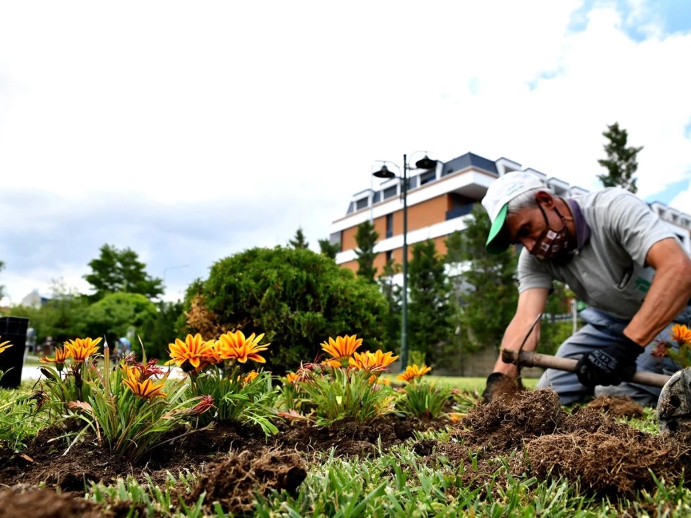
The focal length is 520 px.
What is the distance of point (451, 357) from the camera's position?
24.0 meters

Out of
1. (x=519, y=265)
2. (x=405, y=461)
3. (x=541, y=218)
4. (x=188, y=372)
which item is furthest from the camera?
(x=519, y=265)

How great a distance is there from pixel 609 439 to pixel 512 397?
1049mm

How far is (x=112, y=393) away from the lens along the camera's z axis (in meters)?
2.18

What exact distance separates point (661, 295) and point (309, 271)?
392cm

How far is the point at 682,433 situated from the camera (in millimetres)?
1680

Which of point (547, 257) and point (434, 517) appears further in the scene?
point (547, 257)

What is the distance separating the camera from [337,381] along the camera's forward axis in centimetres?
293

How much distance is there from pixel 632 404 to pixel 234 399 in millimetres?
2752

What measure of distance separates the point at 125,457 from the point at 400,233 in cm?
4100

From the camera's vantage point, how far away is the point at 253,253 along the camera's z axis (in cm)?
643

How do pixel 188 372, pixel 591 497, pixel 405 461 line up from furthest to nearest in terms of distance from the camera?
pixel 188 372, pixel 405 461, pixel 591 497

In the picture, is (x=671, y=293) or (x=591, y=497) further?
(x=671, y=293)

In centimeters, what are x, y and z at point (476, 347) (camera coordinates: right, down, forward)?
(583, 395, 2317)

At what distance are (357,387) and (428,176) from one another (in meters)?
40.2

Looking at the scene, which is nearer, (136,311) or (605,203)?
(605,203)

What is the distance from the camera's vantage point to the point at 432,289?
2402cm

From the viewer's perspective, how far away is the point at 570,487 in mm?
1616

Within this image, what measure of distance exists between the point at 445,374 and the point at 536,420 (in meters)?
23.1

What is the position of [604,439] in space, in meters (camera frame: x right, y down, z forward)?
(0.88, 0.61, 1.77)

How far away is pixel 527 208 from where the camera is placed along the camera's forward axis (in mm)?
3683

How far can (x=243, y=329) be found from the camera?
19.1 feet

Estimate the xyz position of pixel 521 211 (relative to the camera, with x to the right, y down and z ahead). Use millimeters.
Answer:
(1245, -334, 3672)
